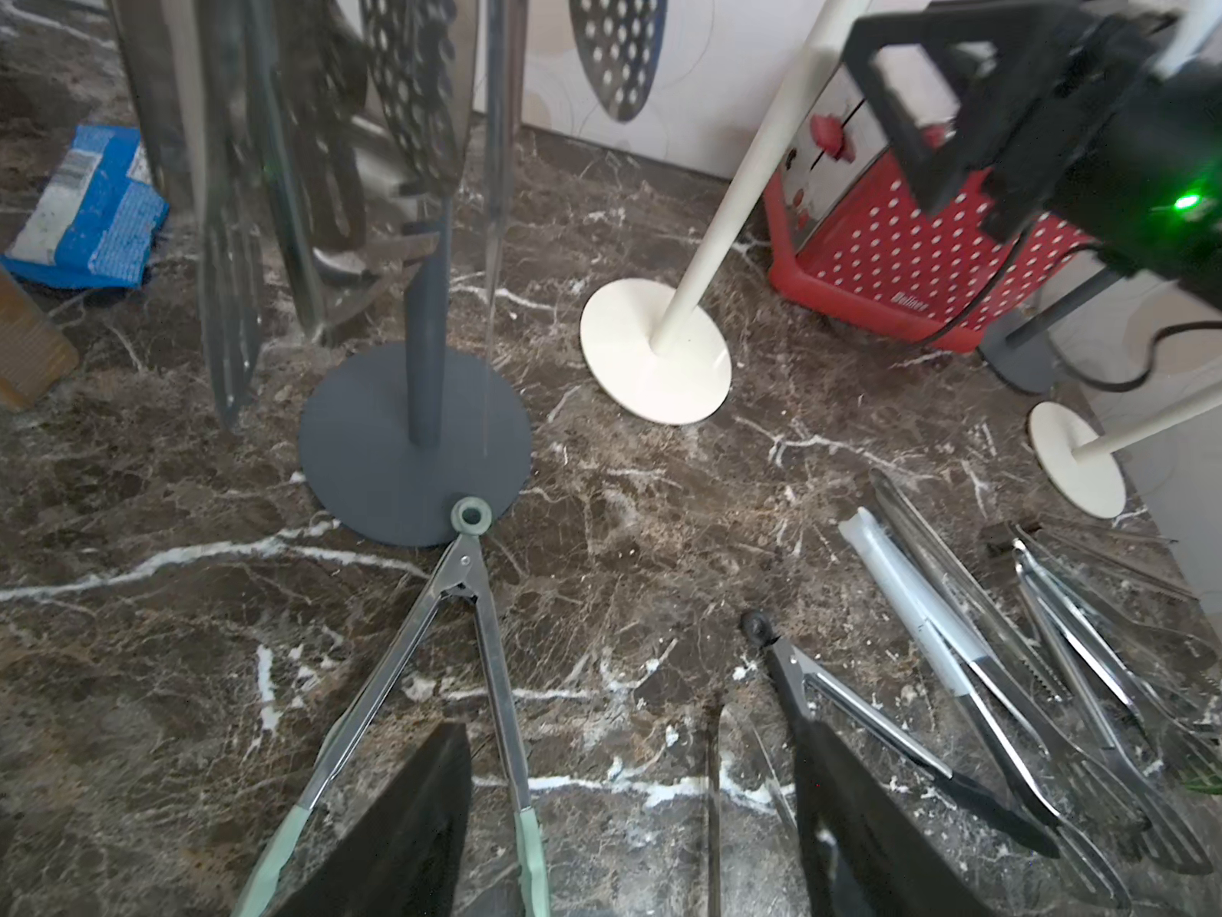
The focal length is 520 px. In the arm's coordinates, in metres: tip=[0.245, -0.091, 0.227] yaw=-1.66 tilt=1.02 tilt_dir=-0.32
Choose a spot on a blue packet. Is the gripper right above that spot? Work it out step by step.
Blue packet: at (81, 244)
Where the gripper would land: (486, 762)
Offset right in the image ≈ -0.266 m
Offset up in the image ≈ 0.249 m
Image right, in the arm's axes = (cos(yaw), sin(yaw)) = (cos(-1.66), sin(-1.66)) = (-0.089, -0.996)
Image up, in the arm's axes = (-sin(yaw), cos(yaw)) = (0.996, -0.089)
Move = offset right × image right + offset up × image up = -0.266 × (-0.089, -0.996) + 0.249 × (0.996, -0.089) = (0.272, 0.243) m
Goal = tip + move = (0.245, -0.091) + (0.272, 0.243) = (0.517, 0.152) m
Distance to move = √(0.272² + 0.243²) = 0.365 m
Lined up (within 0.02 m)? 0.365 ≥ 0.02, so no
